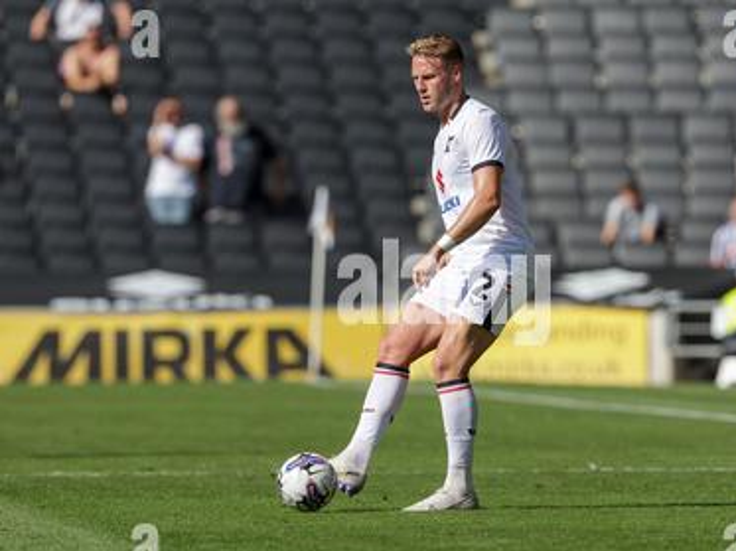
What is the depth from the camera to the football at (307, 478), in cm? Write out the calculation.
Edge pixels: (307, 451), (307, 511)
Physical size parallel to the image plane: about 28.6 cm
Size in the image = 511 - 451 = 60 px
Focal length: about 2480 px
Depth = focal length * physical size / size in the image = 2480 * 28.6 / 60 = 1182.1 cm
